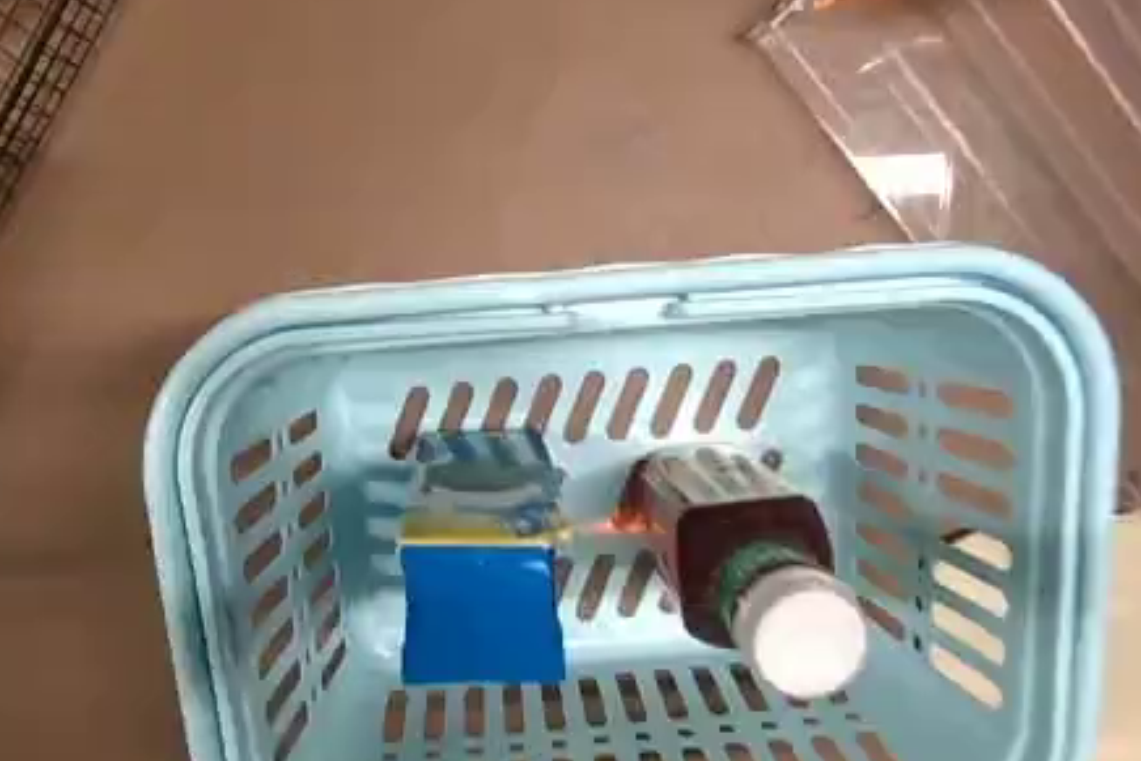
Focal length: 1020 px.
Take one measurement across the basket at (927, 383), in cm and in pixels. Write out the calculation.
Real size ≈ 32.0 cm
Edges: (167, 629), (1104, 556)
Size in the image = √((1104 - 167)² + (629 - 556)²) = 940 px
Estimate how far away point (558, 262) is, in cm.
49.2
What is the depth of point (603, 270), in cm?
32.1
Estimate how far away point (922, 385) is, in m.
0.42
